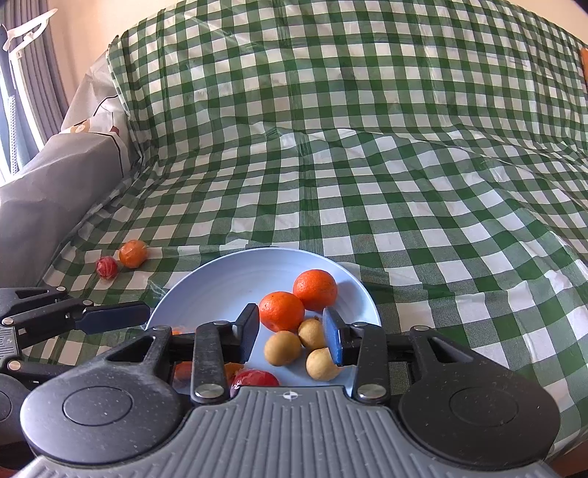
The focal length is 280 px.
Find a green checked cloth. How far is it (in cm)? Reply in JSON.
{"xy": [411, 143], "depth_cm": 44.1}
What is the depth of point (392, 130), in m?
0.525
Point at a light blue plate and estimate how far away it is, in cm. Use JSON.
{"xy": [217, 291], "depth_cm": 27.3}
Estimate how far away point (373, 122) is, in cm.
54.0
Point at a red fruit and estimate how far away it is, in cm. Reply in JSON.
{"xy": [107, 267], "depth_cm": 30.7}
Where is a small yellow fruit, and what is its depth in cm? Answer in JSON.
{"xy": [282, 349], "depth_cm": 19.9}
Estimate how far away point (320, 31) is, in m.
0.474
